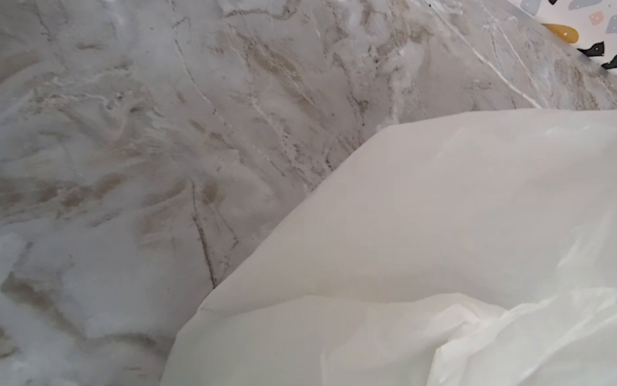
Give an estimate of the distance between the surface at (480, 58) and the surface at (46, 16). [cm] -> I'd say 35.0 centimeters.
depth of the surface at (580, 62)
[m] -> Looks like 0.535 meters.
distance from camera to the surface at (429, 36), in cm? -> About 42.5 centimeters.
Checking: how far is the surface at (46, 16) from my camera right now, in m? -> Somewhere near 0.299 meters.
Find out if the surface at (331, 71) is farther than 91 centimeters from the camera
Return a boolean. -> False
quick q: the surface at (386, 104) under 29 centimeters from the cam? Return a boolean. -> False
